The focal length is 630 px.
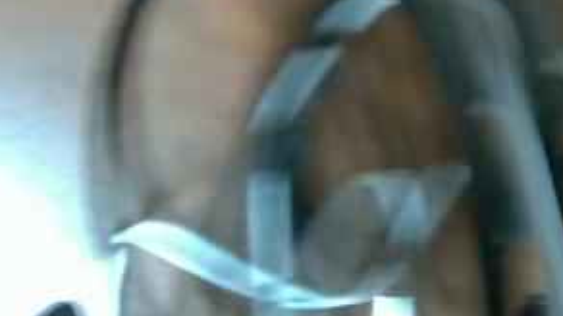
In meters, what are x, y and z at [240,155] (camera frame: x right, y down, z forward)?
(-0.013, -0.001, 0.197)

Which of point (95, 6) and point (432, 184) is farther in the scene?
point (432, 184)

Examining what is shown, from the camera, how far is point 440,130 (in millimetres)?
205

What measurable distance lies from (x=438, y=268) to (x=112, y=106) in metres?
0.118

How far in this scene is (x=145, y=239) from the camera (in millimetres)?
196

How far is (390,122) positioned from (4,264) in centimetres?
12.7

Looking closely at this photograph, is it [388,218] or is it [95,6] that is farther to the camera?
[388,218]

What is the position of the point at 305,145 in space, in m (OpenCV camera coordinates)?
(0.008, -0.004, 0.199)

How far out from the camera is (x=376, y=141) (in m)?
0.202

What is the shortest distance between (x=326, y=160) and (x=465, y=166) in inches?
1.84

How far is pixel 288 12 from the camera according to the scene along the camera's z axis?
19.4cm

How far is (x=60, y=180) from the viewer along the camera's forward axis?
19.0 centimetres

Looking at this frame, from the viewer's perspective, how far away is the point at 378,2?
19.8 cm

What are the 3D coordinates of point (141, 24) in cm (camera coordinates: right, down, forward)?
(-4.2, -4.1, 18.8)

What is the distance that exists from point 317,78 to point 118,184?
0.070 meters

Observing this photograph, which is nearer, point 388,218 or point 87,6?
point 87,6

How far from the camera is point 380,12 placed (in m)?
0.198

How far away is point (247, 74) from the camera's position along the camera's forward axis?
0.195 m

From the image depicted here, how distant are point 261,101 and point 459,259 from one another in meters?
0.086

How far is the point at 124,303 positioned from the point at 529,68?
0.499 ft

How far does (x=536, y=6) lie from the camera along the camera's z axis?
207 millimetres
